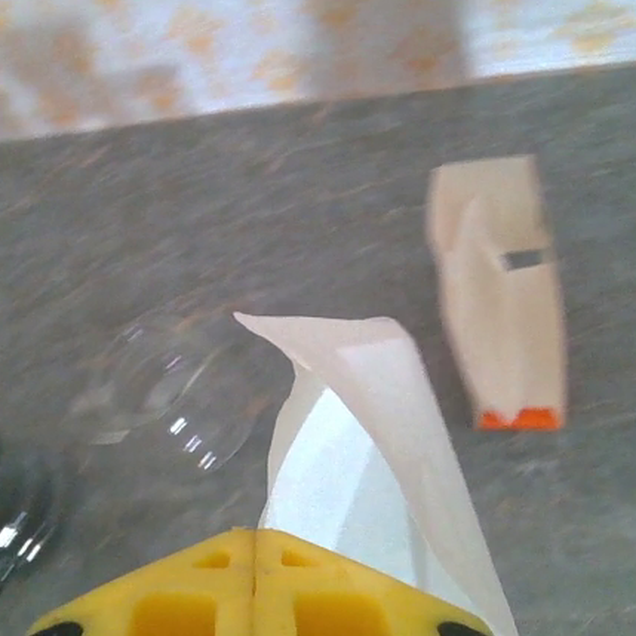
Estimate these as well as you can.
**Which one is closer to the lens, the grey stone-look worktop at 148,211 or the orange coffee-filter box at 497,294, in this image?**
orange coffee-filter box

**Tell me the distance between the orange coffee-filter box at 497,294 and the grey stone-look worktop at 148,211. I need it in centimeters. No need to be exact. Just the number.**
39

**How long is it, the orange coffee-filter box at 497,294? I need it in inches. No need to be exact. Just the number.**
7

